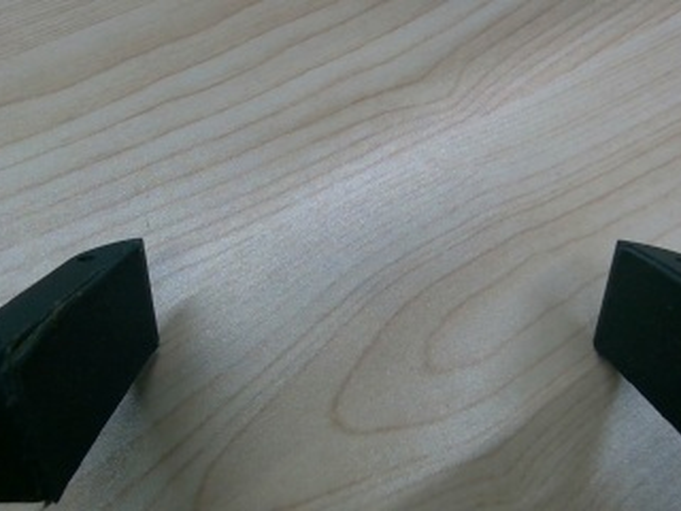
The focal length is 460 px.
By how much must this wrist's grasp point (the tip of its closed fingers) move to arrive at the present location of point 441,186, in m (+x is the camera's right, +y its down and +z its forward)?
(0.007, -0.019, -0.040)

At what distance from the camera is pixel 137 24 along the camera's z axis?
8.8 centimetres

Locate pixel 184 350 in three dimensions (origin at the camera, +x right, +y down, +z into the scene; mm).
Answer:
(-21, 13, 62)

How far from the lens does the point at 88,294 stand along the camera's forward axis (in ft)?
0.145

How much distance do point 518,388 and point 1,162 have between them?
86 millimetres

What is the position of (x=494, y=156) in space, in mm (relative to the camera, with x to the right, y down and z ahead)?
(25, -16, 76)

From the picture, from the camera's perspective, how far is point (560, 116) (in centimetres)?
8.0

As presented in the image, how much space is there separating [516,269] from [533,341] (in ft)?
0.035

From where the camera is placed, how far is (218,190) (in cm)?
7.2

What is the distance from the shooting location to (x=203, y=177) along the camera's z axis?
0.073 metres

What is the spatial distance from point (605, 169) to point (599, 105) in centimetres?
1.4

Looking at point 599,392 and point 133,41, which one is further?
point 133,41

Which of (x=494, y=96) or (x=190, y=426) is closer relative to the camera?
(x=190, y=426)

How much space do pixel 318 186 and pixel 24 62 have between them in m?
0.060

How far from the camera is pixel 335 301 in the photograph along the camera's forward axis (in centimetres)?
6.5

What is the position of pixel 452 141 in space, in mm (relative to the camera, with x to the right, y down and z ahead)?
(19, -19, 77)

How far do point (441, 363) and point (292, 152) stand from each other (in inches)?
1.59

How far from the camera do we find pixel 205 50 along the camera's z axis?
0.279ft

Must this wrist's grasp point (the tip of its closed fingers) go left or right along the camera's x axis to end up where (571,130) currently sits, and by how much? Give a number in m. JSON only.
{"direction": "right", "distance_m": 0.030}

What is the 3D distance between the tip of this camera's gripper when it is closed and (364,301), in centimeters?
4.9

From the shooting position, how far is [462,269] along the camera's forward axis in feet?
0.221

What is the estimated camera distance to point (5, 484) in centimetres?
3.8

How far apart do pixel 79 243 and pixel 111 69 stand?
0.035 metres

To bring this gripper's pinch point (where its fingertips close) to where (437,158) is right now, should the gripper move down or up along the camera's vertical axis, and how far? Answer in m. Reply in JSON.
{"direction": "up", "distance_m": 0.023}

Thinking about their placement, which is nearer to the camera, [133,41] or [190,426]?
[190,426]
